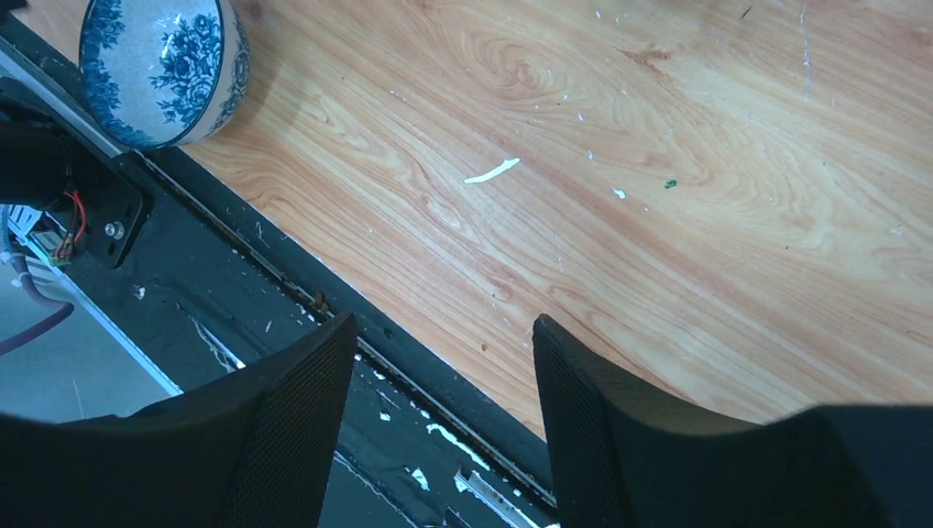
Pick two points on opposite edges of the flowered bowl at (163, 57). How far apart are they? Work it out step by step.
True size ≈ 11.1 cm
Opposite edges: (81, 74), (248, 74)
Size in pixels = 248 - 81 = 167 px
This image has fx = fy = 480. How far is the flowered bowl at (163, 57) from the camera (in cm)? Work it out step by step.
Distance = focal length × true size / size in pixels = 480 × 11.1 / 167 = 31.9 cm
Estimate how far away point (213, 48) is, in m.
0.313
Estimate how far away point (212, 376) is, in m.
0.342
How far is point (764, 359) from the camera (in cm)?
23.1
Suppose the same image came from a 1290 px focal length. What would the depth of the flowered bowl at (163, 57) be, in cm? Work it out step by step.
Distance = focal length × true size / size in pixels = 1290 × 11.1 / 167 = 85.7 cm
